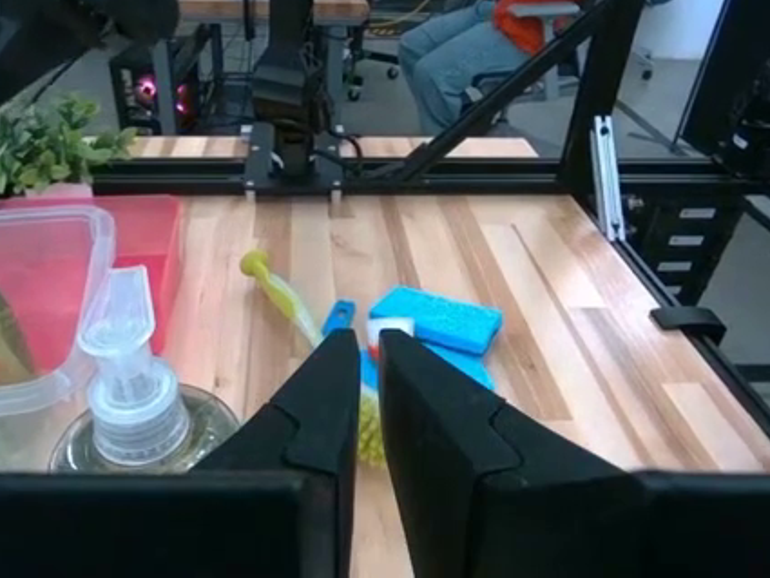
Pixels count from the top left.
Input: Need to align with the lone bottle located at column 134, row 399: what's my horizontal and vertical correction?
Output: Left by 6.1 centimetres, down by 3.7 centimetres
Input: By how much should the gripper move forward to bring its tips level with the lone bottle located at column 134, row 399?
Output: Approximately 4.3 centimetres
